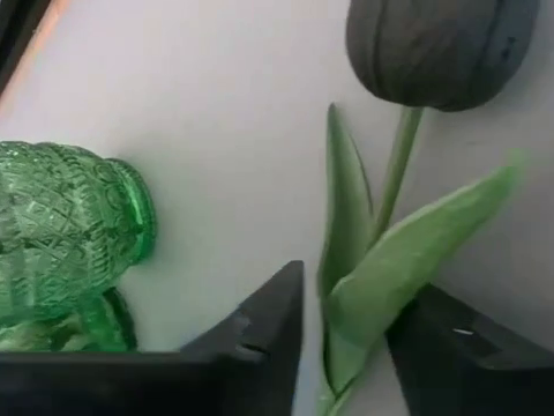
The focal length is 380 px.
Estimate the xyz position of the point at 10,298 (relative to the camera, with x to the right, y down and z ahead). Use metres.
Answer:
(-0.091, 0.031, 0.136)

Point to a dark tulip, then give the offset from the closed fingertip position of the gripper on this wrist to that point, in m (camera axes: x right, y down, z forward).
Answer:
(441, 46), offset (0.009, -0.048, -0.043)

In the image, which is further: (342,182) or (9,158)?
(9,158)

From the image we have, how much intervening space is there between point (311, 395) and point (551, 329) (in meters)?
0.088

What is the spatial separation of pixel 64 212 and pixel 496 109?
0.143 metres

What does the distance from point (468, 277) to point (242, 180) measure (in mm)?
85

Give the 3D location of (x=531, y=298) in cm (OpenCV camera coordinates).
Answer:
(6.4, 2.3, 8.7)

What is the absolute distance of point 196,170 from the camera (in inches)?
6.28

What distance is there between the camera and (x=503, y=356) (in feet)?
0.180

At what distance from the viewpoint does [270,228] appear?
0.139m

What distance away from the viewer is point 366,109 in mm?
106

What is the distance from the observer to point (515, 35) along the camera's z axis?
0.066m

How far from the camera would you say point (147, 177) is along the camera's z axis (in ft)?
0.600

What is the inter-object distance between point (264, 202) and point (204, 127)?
0.041 meters

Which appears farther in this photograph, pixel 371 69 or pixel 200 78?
pixel 200 78

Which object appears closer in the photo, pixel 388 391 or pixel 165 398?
pixel 165 398

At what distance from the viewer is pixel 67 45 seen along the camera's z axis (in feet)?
0.685

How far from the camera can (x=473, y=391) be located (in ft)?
0.183
